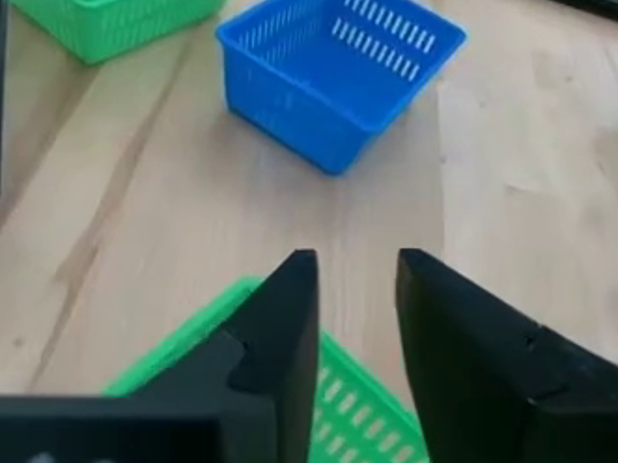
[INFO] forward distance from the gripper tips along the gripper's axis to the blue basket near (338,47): 0.37 m
